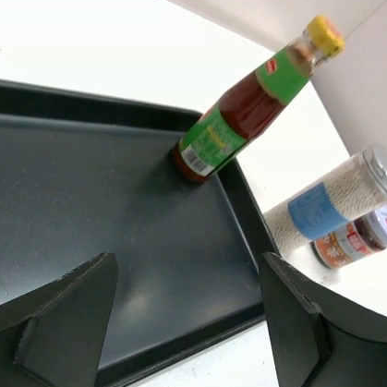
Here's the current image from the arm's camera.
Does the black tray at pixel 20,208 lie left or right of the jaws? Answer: Looks like left.
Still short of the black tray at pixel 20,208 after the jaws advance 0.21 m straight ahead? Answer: No
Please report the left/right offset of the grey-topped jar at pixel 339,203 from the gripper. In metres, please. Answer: It comes to 0.147 m right.
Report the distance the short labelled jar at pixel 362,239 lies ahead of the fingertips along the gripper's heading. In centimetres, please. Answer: It's 17.4 cm.
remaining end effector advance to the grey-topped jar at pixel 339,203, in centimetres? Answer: About 16.2 cm.
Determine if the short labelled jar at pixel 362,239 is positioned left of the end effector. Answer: No
